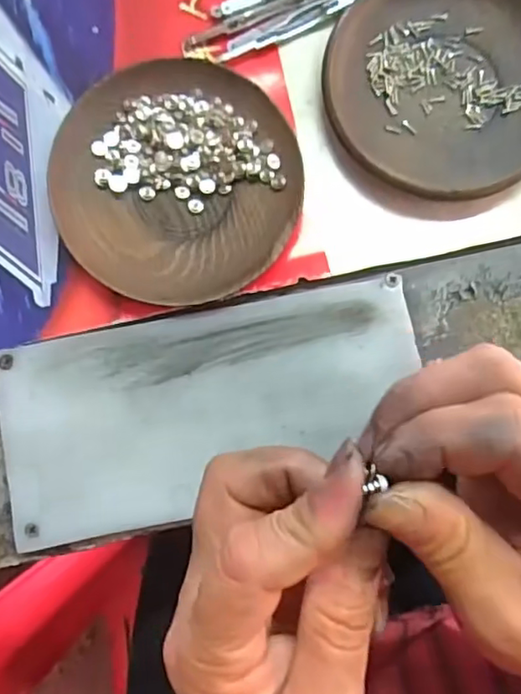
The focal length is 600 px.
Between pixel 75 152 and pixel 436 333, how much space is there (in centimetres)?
19.2

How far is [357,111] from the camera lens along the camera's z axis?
289 millimetres

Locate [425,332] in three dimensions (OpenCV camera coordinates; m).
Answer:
(0.080, -0.007, 0.287)

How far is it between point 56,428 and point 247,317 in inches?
3.99

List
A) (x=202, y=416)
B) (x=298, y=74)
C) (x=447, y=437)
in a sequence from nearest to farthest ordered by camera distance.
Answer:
1. (x=447, y=437)
2. (x=202, y=416)
3. (x=298, y=74)

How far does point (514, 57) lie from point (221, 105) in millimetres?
145

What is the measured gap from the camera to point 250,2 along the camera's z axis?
302mm

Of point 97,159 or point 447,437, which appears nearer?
point 447,437

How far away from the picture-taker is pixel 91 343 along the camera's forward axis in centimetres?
28.5

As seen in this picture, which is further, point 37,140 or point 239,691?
point 37,140

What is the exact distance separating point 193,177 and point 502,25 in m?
0.168

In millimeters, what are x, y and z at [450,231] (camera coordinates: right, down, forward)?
(92, -56, 290)

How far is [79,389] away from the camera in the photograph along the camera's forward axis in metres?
0.278

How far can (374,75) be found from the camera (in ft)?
0.974

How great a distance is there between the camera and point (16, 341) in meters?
0.286

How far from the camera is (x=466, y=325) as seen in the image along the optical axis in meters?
0.288

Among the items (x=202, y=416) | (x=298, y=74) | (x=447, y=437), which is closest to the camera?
(x=447, y=437)

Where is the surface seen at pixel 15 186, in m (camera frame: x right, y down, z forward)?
(-0.120, -0.078, 0.300)

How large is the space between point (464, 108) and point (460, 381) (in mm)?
190

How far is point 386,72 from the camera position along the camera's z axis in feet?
0.975

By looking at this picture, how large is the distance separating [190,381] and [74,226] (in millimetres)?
91

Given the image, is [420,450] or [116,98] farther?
[116,98]

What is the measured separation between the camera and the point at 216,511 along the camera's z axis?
0.178m
